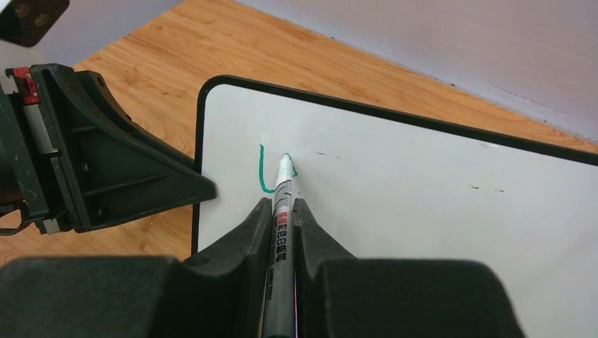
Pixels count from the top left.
Question: How far back from the lens is the surface at (x=570, y=310)? Round it.
Answer: Looks like 7 in.

Question: What's the spatial distance between the surface at (x=415, y=102) and the surface at (x=461, y=213)? Round it.
Answer: Straight line: 12 in.

Question: Give me the depth of the surface at (x=250, y=179). Round it.
Answer: 8 in, roughly.

Question: From this vantage point, how far off is the surface at (x=128, y=180)? Round it.
Answer: 8 in, roughly.

Question: Which one's further back, the surface at (x=364, y=19) or the surface at (x=461, y=213)?
Answer: Farther: the surface at (x=364, y=19)

Question: What's the range from the camera to the surface at (x=415, y=102)? Round it.
Answer: Roughly 18 in.

Question: is the camera less than 3 in away from the surface at (x=99, y=301)
Write 1 for yes and 0 for no.
Answer: 1

